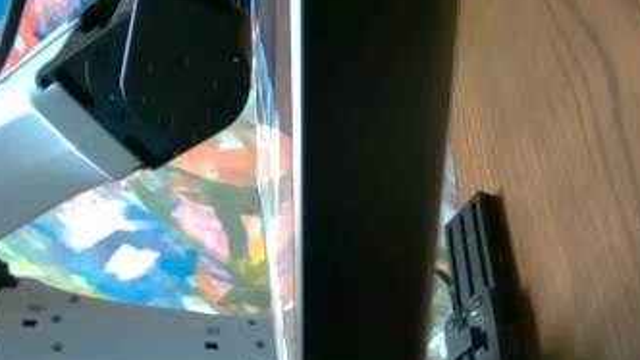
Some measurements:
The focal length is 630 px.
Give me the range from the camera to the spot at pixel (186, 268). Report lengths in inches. 53.5
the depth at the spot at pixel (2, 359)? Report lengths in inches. 13.2
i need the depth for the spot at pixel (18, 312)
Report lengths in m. 0.353
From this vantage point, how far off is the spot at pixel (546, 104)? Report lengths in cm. 54.3
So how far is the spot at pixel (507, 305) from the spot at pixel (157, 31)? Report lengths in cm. 37.9
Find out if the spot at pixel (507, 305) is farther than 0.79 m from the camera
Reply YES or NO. NO
